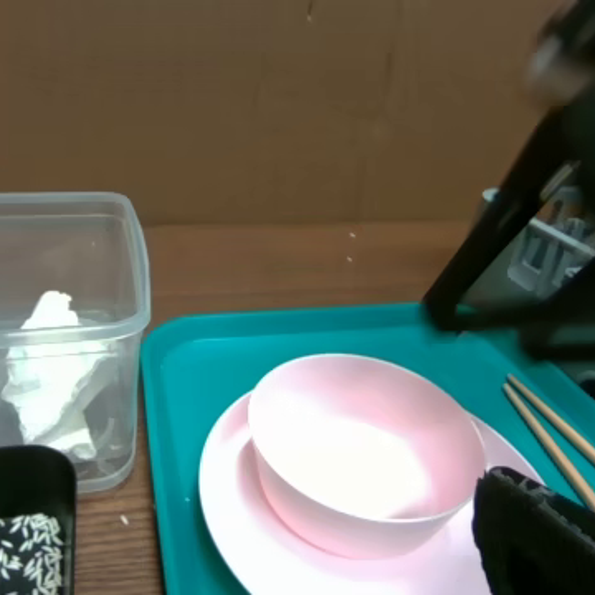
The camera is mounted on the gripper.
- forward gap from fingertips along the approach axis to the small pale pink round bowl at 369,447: 177 mm
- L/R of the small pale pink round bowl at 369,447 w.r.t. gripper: right
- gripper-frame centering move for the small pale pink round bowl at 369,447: right 88 mm; down 147 mm
